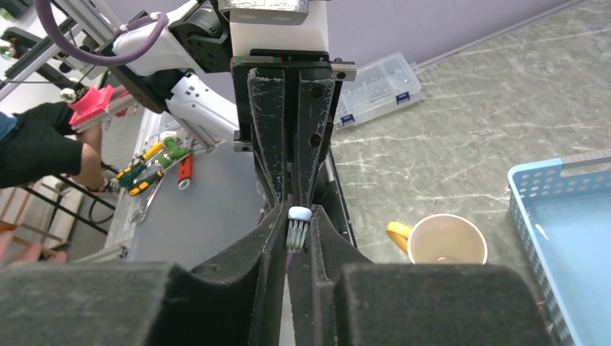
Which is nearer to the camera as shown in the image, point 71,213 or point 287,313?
point 287,313

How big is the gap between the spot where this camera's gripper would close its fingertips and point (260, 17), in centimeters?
10.6

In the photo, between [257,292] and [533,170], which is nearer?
[257,292]

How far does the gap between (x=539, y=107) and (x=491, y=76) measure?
0.379ft

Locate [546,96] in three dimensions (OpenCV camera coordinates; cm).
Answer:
(41.4, -13.2, 54.4)

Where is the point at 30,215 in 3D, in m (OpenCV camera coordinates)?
(-1.858, 0.294, 2.047)

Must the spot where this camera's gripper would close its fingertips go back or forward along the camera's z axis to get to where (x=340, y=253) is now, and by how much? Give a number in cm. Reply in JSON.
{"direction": "back", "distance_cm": 6.3}

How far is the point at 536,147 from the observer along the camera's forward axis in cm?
49.9

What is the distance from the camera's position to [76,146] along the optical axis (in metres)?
1.483

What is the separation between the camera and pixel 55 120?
1.529 metres

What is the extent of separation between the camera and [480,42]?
2.241 feet

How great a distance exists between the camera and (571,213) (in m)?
0.425

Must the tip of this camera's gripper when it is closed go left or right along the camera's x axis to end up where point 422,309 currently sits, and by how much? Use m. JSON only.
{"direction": "right", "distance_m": 0.017}

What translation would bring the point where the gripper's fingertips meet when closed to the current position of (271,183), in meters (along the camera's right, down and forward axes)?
(-0.020, -0.011, 0.060)

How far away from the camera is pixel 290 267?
532 millimetres

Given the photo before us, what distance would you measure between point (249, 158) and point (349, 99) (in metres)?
0.264

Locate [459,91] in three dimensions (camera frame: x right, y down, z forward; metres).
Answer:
(0.297, -0.161, 0.623)

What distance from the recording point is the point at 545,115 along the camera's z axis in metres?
0.524

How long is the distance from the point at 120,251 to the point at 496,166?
30.99 inches

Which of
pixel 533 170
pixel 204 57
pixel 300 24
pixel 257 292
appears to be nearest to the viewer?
pixel 257 292

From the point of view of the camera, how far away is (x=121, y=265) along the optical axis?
3.4 centimetres

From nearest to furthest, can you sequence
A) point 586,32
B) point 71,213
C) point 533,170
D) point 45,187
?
point 533,170, point 586,32, point 71,213, point 45,187

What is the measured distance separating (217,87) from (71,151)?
3.883 ft

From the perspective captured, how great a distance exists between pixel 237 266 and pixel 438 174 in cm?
51.9

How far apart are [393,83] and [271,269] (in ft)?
2.057

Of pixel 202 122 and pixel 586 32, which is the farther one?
pixel 586 32

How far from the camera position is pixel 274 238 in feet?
0.325
